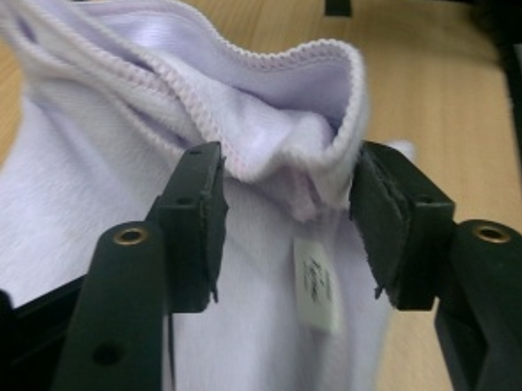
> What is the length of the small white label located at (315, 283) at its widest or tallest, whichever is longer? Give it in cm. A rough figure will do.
4 cm.
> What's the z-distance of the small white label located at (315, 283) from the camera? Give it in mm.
166 mm.
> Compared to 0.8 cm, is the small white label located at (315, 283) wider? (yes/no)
Yes.
